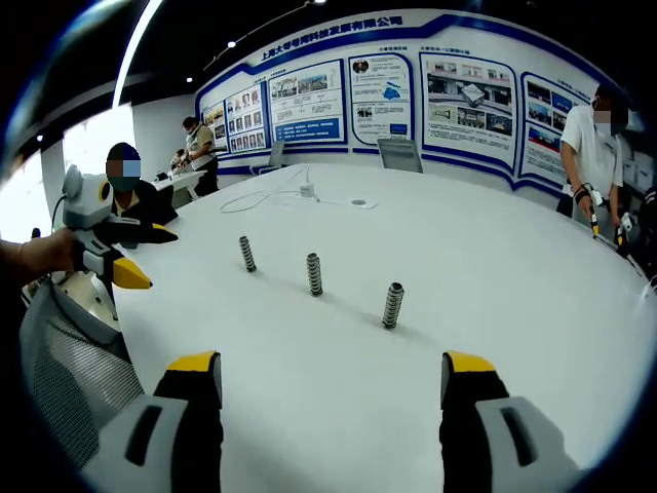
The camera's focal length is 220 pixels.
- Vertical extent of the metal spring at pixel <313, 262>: 5.7 centimeters
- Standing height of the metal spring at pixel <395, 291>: 5.8 centimeters
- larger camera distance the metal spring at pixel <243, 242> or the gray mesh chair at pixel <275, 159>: The gray mesh chair
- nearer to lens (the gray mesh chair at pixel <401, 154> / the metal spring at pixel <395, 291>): The metal spring
